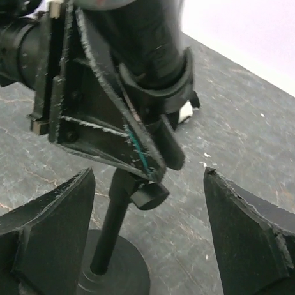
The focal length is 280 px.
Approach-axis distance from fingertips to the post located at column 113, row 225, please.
0.012 m
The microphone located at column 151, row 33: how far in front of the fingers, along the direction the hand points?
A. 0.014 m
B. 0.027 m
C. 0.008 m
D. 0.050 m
B
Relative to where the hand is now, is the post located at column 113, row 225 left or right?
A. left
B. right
A
